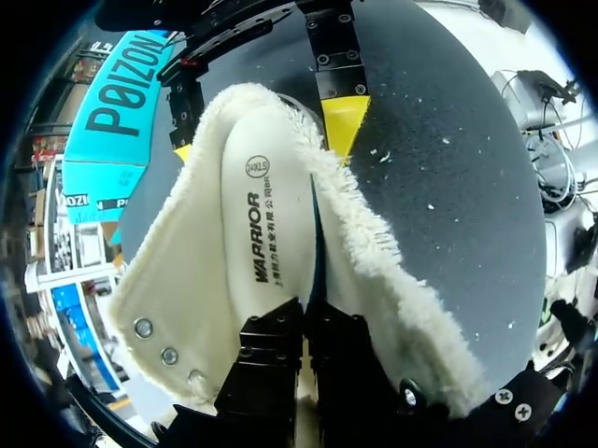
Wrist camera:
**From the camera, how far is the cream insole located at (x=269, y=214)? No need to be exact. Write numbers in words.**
Ten centimetres.

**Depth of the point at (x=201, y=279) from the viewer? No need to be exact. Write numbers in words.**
Ten centimetres.

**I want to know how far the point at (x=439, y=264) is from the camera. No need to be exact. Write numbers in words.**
Nine centimetres.

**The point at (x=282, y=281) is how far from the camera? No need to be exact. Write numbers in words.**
Eleven centimetres.

